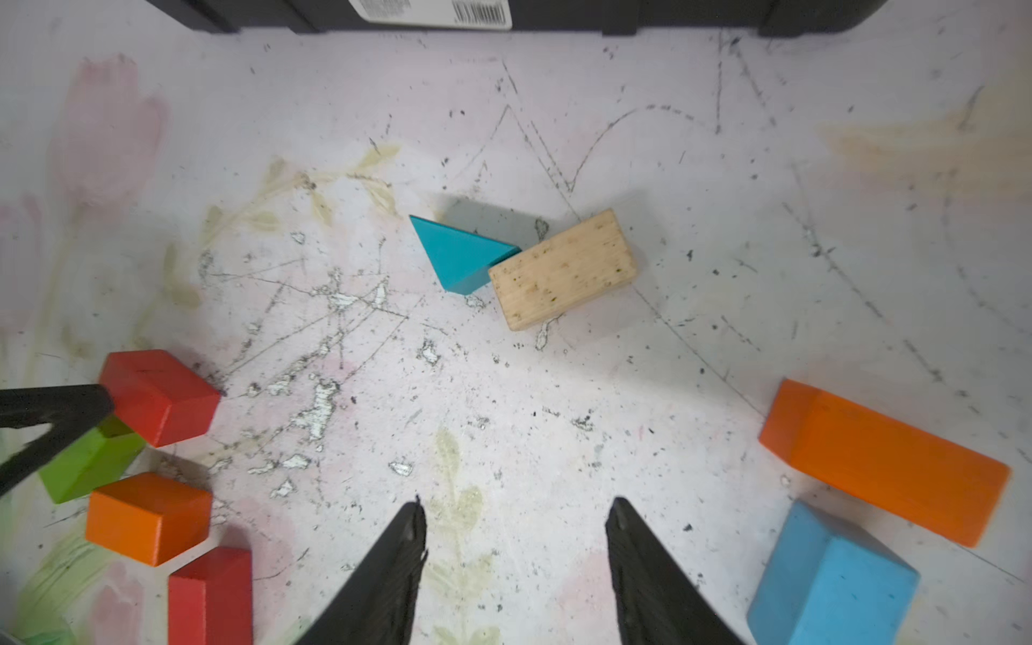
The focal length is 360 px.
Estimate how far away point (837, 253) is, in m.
0.16
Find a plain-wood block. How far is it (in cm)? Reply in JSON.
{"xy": [564, 269], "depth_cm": 15.8}
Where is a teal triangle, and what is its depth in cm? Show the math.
Pixel: (459, 256)
Edge pixels: (448, 290), (465, 231)
Apparent size = √((465 - 448)² + (290 - 231)²) = 61 px
Real size ≈ 2.7 cm
Distance from the camera = focal length · real size / apparent size = 360 · 2.7 / 61 = 15.9 cm
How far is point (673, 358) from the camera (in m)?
0.17
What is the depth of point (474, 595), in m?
0.19
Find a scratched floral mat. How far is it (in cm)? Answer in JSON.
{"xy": [727, 166], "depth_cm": 17.0}
